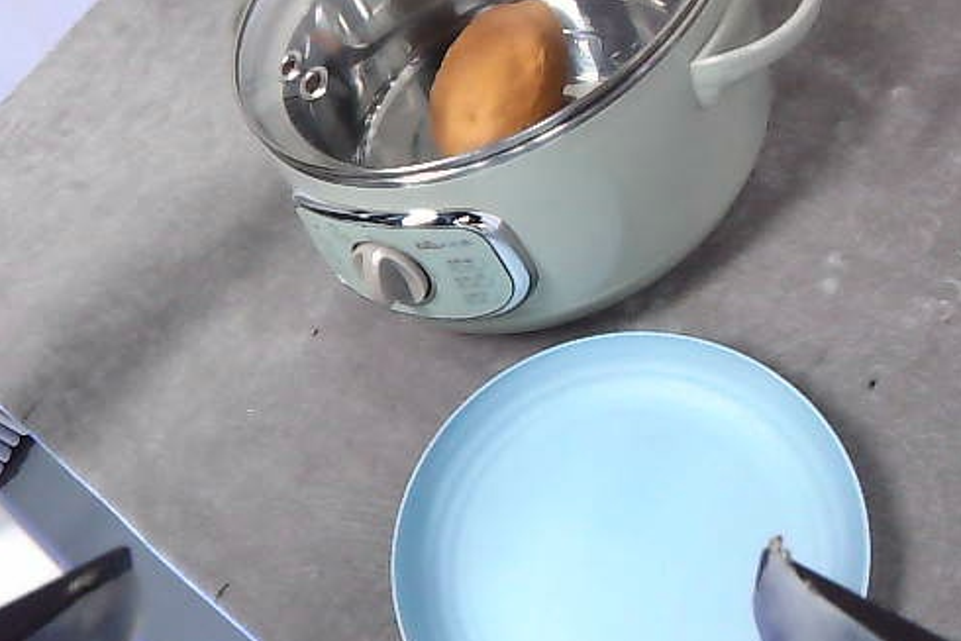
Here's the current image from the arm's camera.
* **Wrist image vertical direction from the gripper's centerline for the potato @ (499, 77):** up
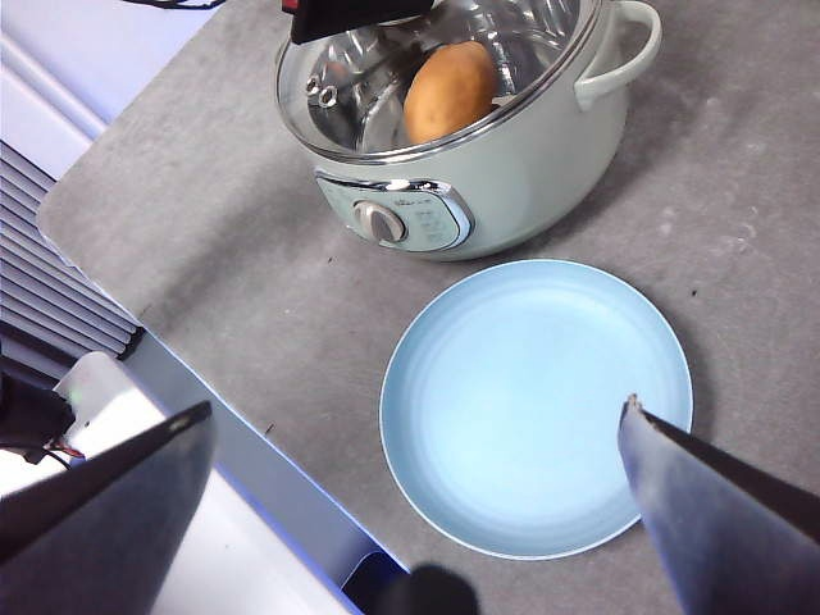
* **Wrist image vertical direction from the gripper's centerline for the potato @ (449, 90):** up
